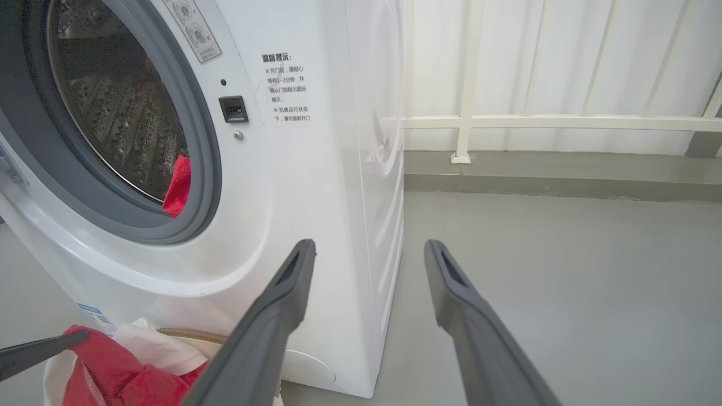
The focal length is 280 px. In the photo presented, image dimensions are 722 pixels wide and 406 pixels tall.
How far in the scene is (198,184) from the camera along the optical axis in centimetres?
27.6

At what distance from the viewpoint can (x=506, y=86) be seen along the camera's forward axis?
0.892m

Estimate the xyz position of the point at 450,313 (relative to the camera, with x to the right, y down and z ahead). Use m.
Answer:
(0.026, 0.032, 0.077)

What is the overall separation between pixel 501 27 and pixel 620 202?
63.8cm

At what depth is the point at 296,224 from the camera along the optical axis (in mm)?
252

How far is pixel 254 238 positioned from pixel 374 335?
21.3cm

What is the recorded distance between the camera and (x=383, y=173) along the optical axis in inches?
14.42

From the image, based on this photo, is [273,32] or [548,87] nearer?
[273,32]

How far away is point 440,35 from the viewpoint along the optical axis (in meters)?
0.844

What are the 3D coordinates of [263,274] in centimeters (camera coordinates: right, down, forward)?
(-10.5, 8.2, 30.3)

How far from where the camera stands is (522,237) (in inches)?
28.70

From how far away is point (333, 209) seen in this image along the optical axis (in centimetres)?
23.3

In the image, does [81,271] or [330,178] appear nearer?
[330,178]

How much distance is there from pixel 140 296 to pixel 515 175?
0.992 metres

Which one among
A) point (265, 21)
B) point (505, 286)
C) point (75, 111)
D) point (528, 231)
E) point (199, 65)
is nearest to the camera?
point (265, 21)

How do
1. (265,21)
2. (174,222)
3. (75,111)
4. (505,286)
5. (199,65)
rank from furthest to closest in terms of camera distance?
(505,286)
(75,111)
(174,222)
(199,65)
(265,21)

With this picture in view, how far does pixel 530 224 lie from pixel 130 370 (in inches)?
34.88

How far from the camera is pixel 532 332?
497 mm

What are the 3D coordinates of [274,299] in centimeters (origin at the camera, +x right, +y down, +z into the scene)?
(-2.2, 2.7, 7.4)

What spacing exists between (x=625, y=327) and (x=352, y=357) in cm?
52.3

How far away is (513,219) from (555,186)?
21.1 centimetres

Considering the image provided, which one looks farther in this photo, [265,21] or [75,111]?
[75,111]

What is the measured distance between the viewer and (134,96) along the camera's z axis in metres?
0.519
